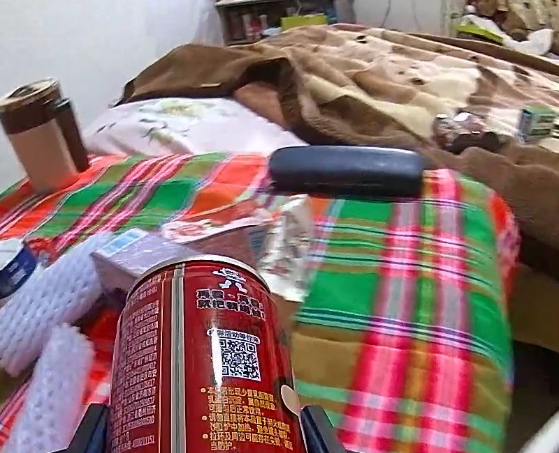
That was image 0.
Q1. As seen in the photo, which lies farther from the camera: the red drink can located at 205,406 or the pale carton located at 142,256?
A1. pale carton

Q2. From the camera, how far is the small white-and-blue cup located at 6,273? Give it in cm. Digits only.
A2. 22.9

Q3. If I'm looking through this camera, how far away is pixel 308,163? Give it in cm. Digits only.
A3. 39.6

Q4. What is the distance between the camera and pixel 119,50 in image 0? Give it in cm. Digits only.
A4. 166.1

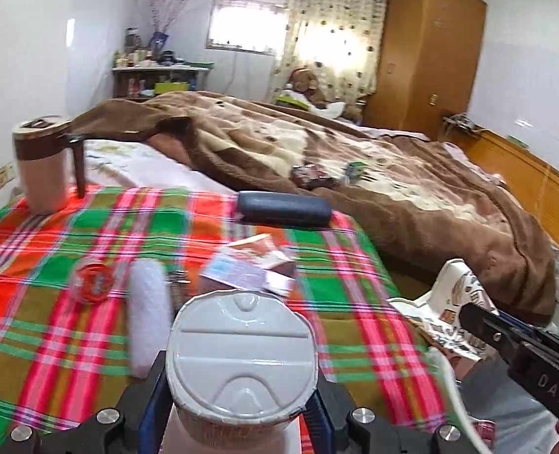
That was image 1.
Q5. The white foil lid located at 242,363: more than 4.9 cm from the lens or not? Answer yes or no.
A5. Yes

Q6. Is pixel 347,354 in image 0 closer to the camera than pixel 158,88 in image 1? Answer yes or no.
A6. Yes

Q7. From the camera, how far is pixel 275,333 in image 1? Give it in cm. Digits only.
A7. 8.9

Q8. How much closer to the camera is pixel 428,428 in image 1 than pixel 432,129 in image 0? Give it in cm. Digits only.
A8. 52.6

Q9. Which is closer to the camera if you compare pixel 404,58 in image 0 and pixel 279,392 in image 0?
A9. pixel 279,392 in image 0

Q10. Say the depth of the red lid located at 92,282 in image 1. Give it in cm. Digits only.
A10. 23.3

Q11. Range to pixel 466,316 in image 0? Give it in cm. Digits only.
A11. 24.4

